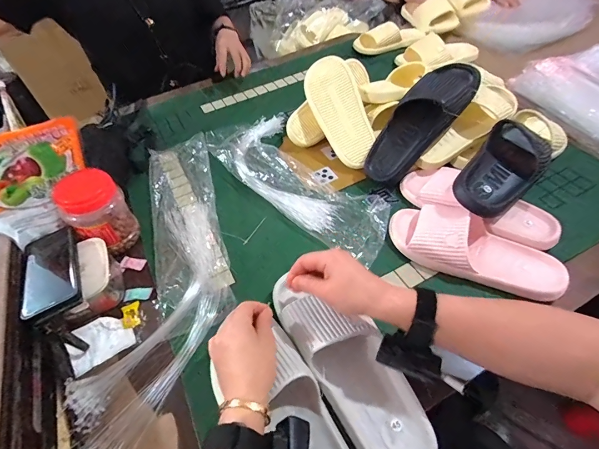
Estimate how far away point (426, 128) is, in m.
0.608
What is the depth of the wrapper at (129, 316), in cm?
53.5
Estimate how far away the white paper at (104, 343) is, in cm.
51.7
